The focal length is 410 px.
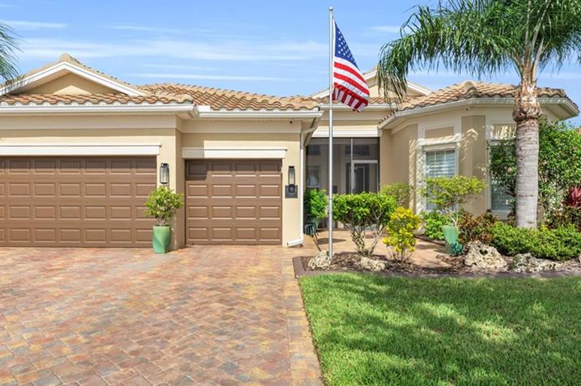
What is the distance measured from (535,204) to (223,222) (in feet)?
26.0

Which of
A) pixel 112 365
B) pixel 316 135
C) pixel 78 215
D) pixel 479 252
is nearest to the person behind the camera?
pixel 112 365

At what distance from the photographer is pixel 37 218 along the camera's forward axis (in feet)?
36.2

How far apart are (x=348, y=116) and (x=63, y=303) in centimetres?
1310

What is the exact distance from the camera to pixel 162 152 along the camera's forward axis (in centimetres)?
1094

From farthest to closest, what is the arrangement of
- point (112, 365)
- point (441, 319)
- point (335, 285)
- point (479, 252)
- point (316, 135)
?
point (316, 135), point (479, 252), point (335, 285), point (441, 319), point (112, 365)

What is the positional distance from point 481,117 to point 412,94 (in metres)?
6.32

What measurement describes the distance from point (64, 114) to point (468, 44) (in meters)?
10.3

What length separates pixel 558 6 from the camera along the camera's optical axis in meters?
8.94

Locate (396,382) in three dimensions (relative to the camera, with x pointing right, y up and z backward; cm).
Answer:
(91, -164, -350)

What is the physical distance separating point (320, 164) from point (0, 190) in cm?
1133

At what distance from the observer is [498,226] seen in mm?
9785

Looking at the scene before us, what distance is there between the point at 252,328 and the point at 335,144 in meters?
13.0

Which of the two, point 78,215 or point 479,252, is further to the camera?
point 78,215

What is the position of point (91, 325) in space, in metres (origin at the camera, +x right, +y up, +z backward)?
(-2.54, -1.70, -5.04)

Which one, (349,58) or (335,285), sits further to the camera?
(349,58)

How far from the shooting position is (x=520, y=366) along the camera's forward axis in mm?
3832

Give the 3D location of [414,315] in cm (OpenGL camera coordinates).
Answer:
(160, -159, -529)

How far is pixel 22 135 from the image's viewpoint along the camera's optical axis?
35.9 feet

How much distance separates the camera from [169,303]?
6.08 meters

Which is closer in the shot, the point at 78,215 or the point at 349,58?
the point at 349,58

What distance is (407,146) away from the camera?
1475cm

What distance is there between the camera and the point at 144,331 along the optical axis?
4.87 metres
